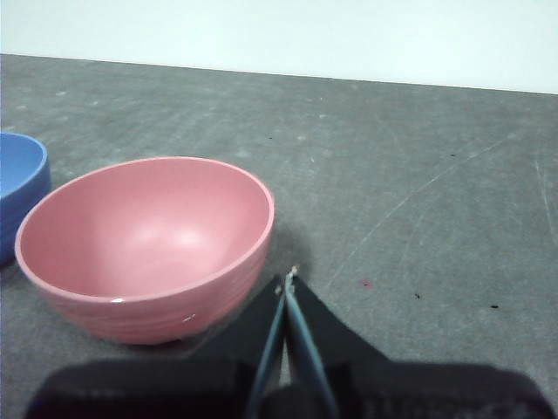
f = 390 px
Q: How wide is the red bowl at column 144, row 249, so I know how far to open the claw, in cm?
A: approx. 13.6 cm
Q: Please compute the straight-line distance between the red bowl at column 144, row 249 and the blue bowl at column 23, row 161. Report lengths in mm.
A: approx. 141 mm
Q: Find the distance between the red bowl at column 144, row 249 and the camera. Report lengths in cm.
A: approx. 30.3 cm
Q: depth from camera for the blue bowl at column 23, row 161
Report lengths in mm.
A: approx. 339 mm
